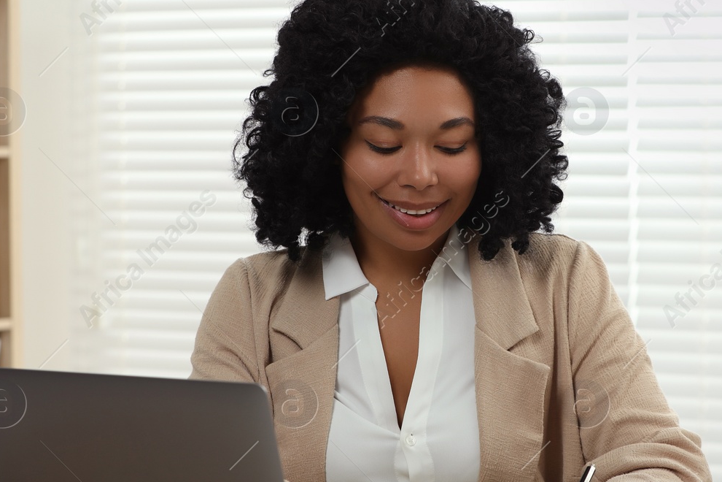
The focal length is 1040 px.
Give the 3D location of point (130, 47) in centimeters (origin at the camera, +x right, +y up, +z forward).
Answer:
(-73, 61, 338)

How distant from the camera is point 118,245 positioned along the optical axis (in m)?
3.43

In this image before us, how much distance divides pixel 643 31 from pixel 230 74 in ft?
4.16

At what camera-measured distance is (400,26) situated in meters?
1.76

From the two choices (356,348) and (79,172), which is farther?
(79,172)

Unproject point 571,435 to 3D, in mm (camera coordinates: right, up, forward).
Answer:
(358, -331, 1751)

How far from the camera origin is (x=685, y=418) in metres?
2.77

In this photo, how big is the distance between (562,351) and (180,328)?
71.6 inches

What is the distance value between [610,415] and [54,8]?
2496mm

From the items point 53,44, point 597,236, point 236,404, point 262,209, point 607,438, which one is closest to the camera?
point 236,404

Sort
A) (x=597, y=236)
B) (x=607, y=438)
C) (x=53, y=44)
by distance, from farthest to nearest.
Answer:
(x=53, y=44) → (x=597, y=236) → (x=607, y=438)

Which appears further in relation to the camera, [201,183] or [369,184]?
[201,183]

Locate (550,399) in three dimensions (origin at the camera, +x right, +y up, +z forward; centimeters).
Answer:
(33, -28, 179)

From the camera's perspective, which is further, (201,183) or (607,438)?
(201,183)

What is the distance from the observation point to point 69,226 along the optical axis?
349 centimetres

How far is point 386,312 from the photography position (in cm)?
185

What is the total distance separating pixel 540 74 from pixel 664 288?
109 cm

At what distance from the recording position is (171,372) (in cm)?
337

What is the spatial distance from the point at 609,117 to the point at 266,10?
1112 mm

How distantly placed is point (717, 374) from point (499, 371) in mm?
1248

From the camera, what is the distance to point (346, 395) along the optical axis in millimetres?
1786

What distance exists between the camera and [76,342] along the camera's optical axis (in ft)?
11.4

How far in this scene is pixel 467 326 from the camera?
5.95 ft
